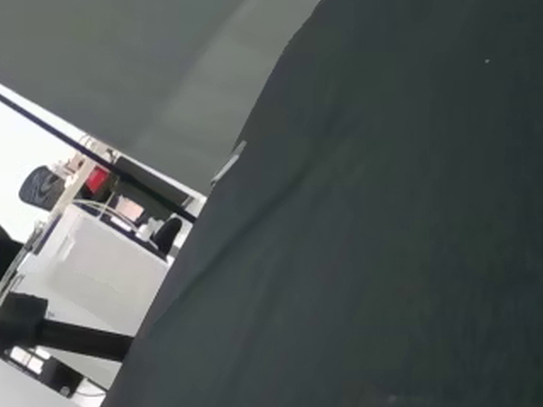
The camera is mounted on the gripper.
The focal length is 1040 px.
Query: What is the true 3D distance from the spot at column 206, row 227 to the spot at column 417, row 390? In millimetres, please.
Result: Roughly 439 millimetres.
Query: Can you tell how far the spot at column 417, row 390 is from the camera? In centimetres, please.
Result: Roughly 26.0 centimetres.
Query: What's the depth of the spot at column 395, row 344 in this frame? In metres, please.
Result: Roughly 0.289 metres.
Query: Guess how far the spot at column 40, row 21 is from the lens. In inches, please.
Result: Roughly 74.8 inches.
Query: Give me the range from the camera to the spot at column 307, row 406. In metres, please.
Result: Roughly 0.322 metres.
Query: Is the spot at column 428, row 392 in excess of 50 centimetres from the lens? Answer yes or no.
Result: No.
